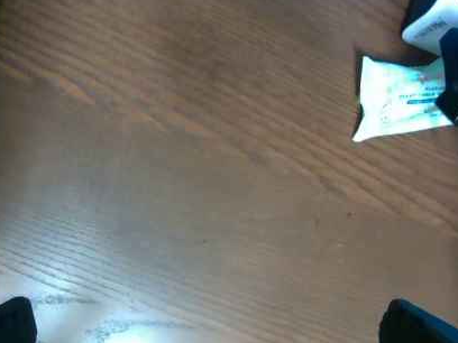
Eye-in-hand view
sideways and up-down gripper shift to the white barcode scanner - Right 23.1cm, then up 7.7cm
forward end effector travel left to the white barcode scanner - 31.8cm
distance from camera to the packet - 39.5cm
the packet lateral side vs the fingertips - Right
